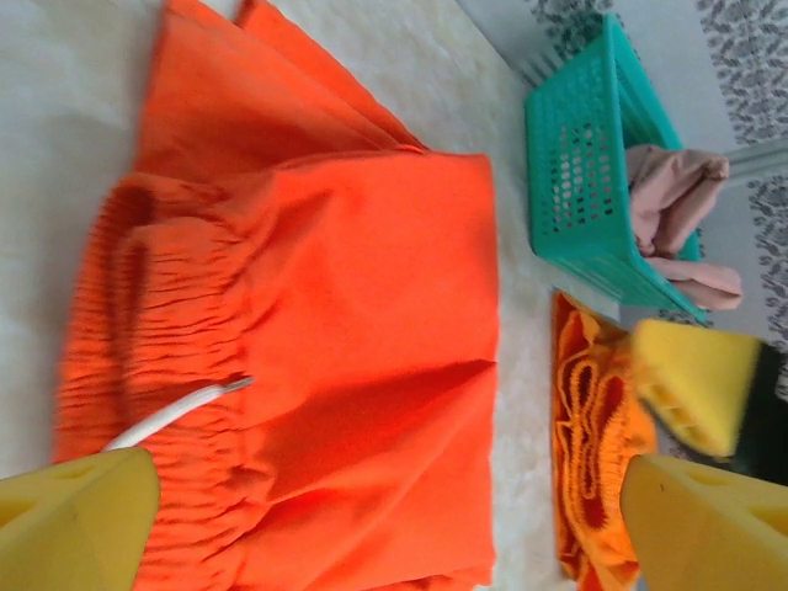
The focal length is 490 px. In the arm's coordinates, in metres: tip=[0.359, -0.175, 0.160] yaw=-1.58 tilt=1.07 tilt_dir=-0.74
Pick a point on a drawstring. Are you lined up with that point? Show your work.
Drawstring: pixel (198, 399)
Going straight down, the gripper lands at: (94, 448)
Offset right in the picture ≈ 0.016 m
Offset up in the picture ≈ 0.017 m
Picture right, in the arm's axes = (cos(yaw), sin(yaw)) = (cos(-1.58), sin(-1.58)) = (-0.009, -1.000)
Picture up, in the arm's axes = (-sin(yaw), cos(yaw)) = (1.000, -0.009)
Move = offset right × picture right + offset up × picture up = 0.016 × (-0.009, -1.000) + 0.017 × (1.000, -0.009) = (0.017, -0.016) m
Target = tip + move = (0.359, -0.175) + (0.017, -0.016) = (0.376, -0.191) m
Distance to move = √(0.017² + (-0.016)²) = 0.023 m
Lined up (within 0.02 m)? 0.023 ≥ 0.02, so no
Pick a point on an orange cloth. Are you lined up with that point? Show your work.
Orange cloth: pixel (286, 243)
Going straight down, the gripper lands at: (94, 448)
Offset right in the picture ≈ 0.039 m
Offset up in the picture ≈ 0.080 m
Picture right, in the arm's axes = (cos(yaw), sin(yaw)) = (cos(-1.58), sin(-1.58)) = (-0.009, -1.000)
Picture up, in the arm's axes = (-sin(yaw), cos(yaw)) = (1.000, -0.009)
Move = offset right × picture right + offset up × picture up = 0.039 × (-0.009, -1.000) + 0.080 × (1.000, -0.009) = (0.080, -0.040) m
Target = tip + move = (0.359, -0.175) + (0.080, -0.040) = (0.439, -0.215) m
Distance to move = √(0.080² + (-0.040)²) = 0.089 m
Lined up (within 0.02 m)? 0.089 ≥ 0.02, so no
